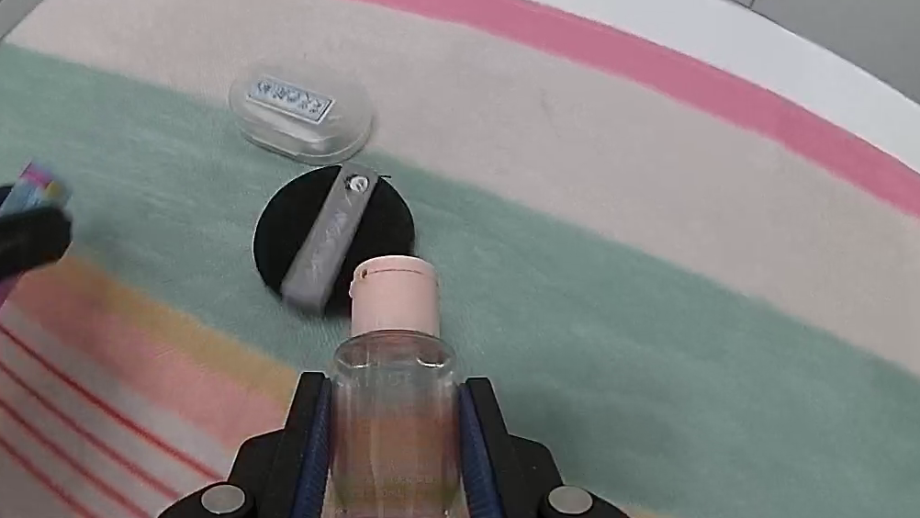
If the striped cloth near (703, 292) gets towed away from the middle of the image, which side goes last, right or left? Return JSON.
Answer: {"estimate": "left"}
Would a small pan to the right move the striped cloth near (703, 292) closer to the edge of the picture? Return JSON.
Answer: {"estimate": "no"}
